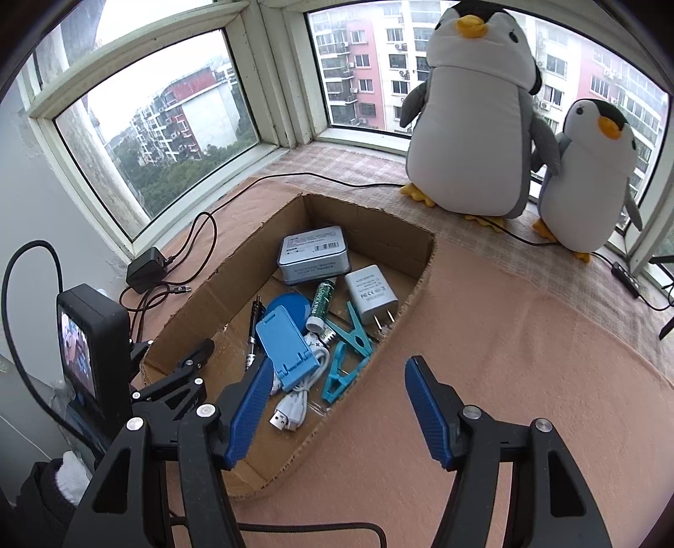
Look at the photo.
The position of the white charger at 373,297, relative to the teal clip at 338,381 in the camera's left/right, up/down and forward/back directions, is 31 mm to the right, 70 mm up and 18 mm forward.
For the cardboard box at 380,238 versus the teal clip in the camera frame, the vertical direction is up.
